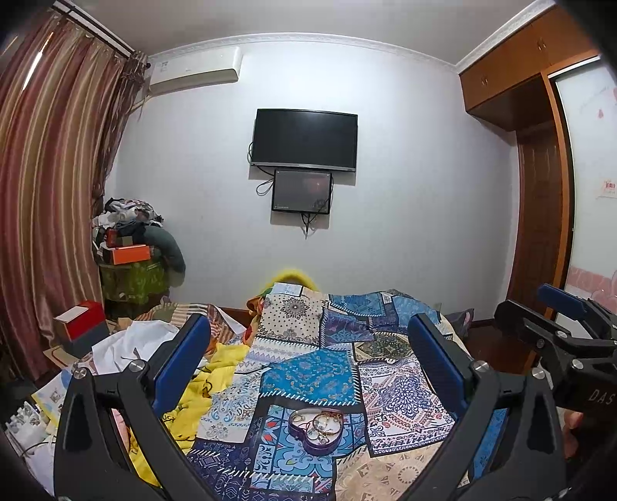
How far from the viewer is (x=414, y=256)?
5.703 feet

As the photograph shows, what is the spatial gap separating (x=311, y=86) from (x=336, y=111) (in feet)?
0.955

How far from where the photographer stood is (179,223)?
1.663m

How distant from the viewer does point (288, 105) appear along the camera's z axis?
1555 mm

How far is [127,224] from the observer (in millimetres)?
1275

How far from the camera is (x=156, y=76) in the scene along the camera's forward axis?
1.328 metres

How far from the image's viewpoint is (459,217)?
169.4 centimetres

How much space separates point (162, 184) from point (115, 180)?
2.009 ft

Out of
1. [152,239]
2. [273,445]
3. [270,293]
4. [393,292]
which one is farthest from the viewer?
[152,239]

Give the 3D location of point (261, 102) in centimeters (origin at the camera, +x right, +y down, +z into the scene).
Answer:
(-36.7, -112.2, 154.6)

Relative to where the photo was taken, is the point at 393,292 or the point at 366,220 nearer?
the point at 393,292

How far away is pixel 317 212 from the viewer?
161.3cm

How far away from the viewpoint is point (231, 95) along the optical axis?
153.0 cm

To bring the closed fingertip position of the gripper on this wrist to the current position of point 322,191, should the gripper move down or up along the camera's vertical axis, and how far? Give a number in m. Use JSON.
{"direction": "up", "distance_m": 0.424}

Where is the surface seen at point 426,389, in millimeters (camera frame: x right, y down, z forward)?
(257, 310, 405)

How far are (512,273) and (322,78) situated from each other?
2.449 m

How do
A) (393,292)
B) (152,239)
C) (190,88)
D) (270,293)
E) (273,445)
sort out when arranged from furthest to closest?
(190,88), (152,239), (393,292), (270,293), (273,445)

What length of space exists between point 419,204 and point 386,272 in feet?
1.950

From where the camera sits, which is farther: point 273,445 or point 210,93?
point 210,93

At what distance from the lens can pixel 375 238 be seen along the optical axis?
1.712 m

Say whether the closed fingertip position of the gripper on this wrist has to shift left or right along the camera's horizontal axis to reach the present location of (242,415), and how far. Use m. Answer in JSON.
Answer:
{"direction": "left", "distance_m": 0.135}

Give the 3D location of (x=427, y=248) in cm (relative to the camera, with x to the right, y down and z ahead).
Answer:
(94.5, 0.2, 173.1)

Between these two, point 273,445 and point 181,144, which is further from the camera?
point 181,144

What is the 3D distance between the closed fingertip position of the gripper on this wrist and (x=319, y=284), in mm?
1650

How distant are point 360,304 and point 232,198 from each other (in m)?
1.173

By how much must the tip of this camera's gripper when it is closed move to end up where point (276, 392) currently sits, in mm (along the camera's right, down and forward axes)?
(-68, 266, 294)

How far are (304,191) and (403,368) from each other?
1.311 metres
